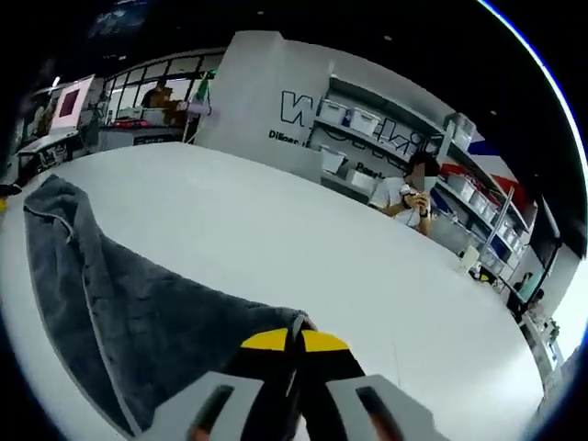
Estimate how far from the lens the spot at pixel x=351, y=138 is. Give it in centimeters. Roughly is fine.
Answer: 226 centimeters
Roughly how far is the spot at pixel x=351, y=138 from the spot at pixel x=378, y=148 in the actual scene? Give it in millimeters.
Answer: 387 millimeters
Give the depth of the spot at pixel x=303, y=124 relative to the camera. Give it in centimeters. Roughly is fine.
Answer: 229 centimeters
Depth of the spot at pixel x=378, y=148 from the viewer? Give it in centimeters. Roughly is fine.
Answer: 224 centimeters
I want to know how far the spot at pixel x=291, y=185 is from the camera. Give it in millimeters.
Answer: 809 millimeters
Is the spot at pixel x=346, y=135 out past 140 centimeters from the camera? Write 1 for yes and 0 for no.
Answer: 1
